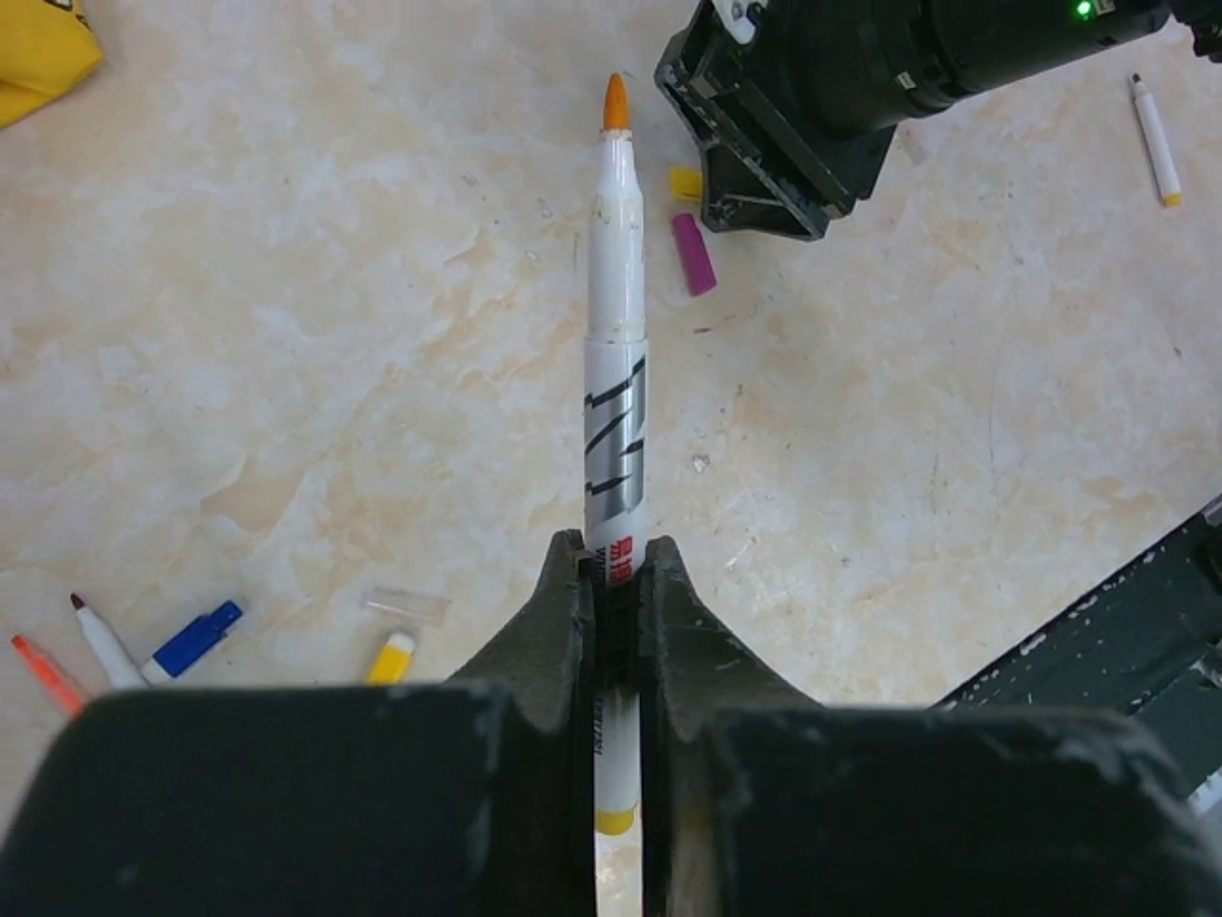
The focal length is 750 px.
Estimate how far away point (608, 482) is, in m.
0.115
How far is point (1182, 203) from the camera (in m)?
0.465
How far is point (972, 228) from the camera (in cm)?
42.4
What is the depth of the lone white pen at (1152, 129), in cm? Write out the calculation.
True size ~ 8.9 cm
Endpoints: (1138, 74), (1173, 207)
Apparent size = sqrt((1173 - 1138)**2 + (207 - 74)**2) = 138 px
Distance = focal length * true size / apparent size = 750 * 8.9 / 138 = 48.4 cm
